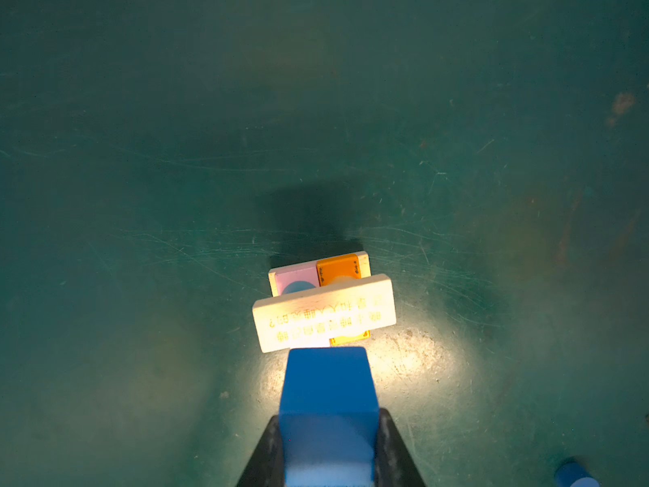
camera to the orange bar at x=337, y=267 distance pls
(Unit: centimetres) A rough figure will do. Leave out the unit. 19
Is the pink bar at x=296, y=276 more in the foreground than the tan bar at x=324, y=315? Return a boolean. false
i need the depth for the blue cube at x=328, y=392
(Unit: centimetres) A rough figure will do. Leave out the unit. 9
How far off is point x=194, y=390 from whoever took this picture in centimetres? A rough figure will do. Leave out the unit. 23
Let me know the depth of point x=356, y=128. (Unit: centimetres) A rough figure will do. Leave out the unit. 21
The pink bar at x=296, y=276 is how far from the tan bar at x=324, y=315 in centimetres? A rough figure will do. Leave out the unit. 5
